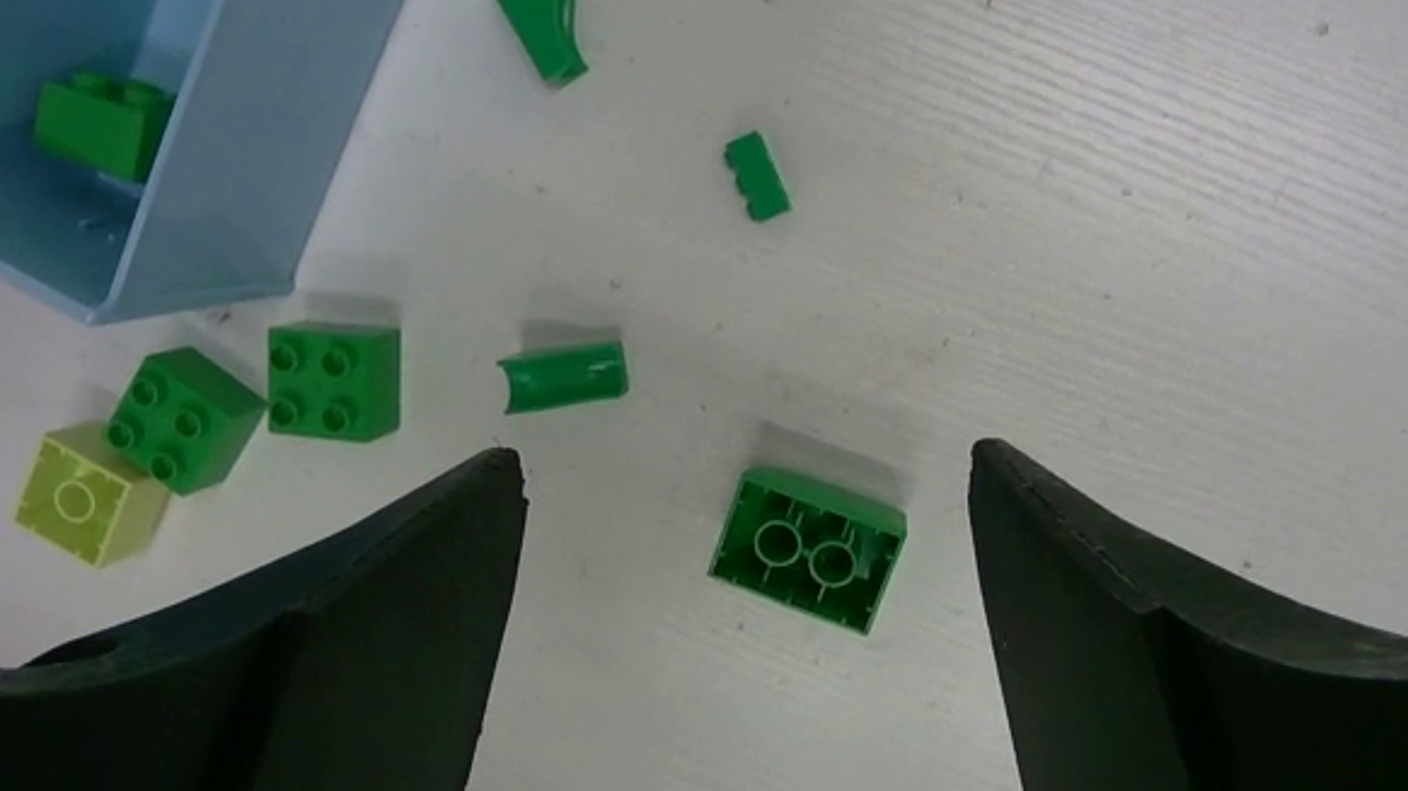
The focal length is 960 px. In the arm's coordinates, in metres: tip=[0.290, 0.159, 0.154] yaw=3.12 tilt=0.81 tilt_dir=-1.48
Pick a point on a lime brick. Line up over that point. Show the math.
Lime brick: at (93, 504)
Where the gripper would land: (813, 373)
Gap right in the image ≈ -0.217 m
Gap up in the image ≈ -0.039 m
Image right, in the arm's axes = (cos(yaw), sin(yaw)) = (cos(3.12), sin(3.12)) = (-1.000, 0.022)
Image up, in the arm's axes = (-sin(yaw), cos(yaw)) = (-0.022, -1.000)
Move = gap right · image right + gap up · image up = -0.217 · (-1.000, 0.022) + (-0.039) · (-0.022, -1.000) = (0.218, 0.034) m
Goal = tip + move = (0.290, 0.159) + (0.218, 0.034) = (0.508, 0.193) m
Length of the move = √(0.218² + 0.034²) = 0.221 m
Lined up before moving (within 0.02 m)? 0.221 ≥ 0.02, so no
